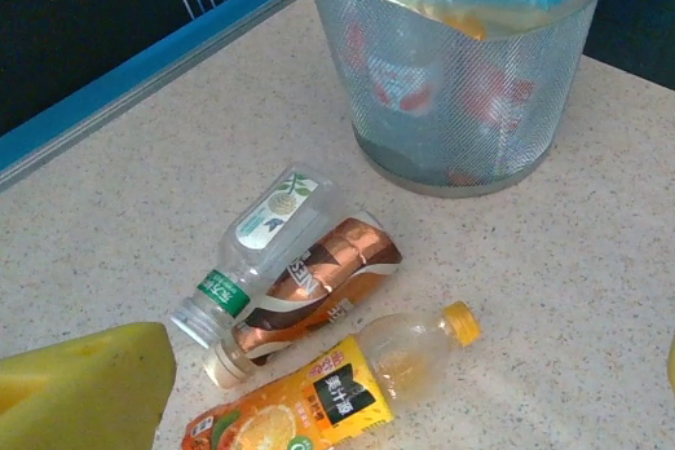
alignment offset from the gripper axis to the orange juice bottle at [321, 393]:
Left by 59 mm; down by 203 mm
fingertip-to-green-capped bottle at [261, 233] lateral offset:
Left by 121 mm
approach-axis distance from the gripper tips to the green-capped bottle at [261, 233]:
264 mm
the orange juice bottle at [321, 393] distance along gripper axis:
152 mm
the brown bottle at [321, 277] z distance from camera:
374 mm
the brown bottle at [321, 277] lateral side vs the fingertips:
Left
